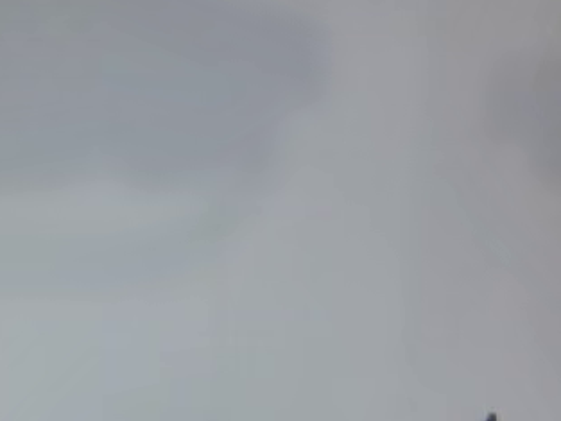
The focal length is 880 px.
**Question:** Is the spot at (248, 70) out past 33 cm from the camera? (Y/N)
**Answer:** N

**Question:** Compute the depth of the spot at (427, 68) in camera coordinates. Reply in plain English.
**Answer:** It's 26.1 cm away.

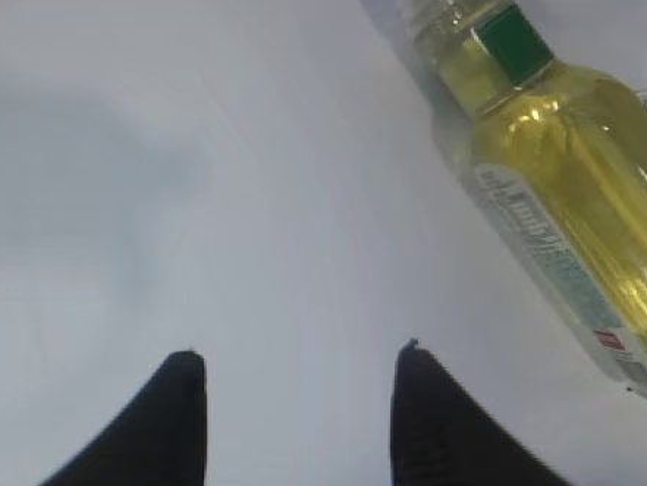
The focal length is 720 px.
**Question:** Is the spot at (398, 34) out past 20 cm from the camera? (Y/N)
**Answer:** Y

**Question:** Compute the depth of the spot at (600, 262) in camera coordinates. Reply in plain English.
**Answer:** It's 28.2 cm away.

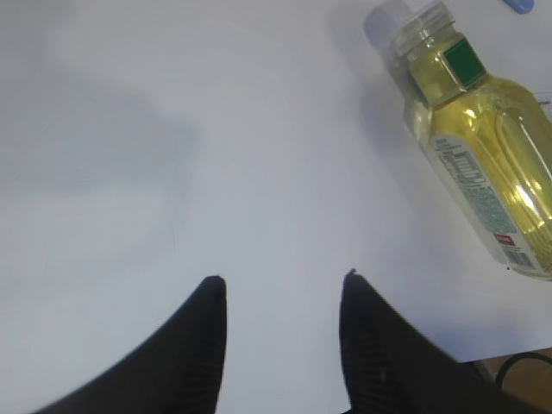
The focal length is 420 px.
**Question:** Is the fallen bottle seen at (483, 155) out past 52 cm from the camera? (Y/N)
**Answer:** N

**Question:** Compute the depth of the spot at (358, 172) in camera coordinates. Reply in plain English.
**Answer:** It's 32.3 cm away.

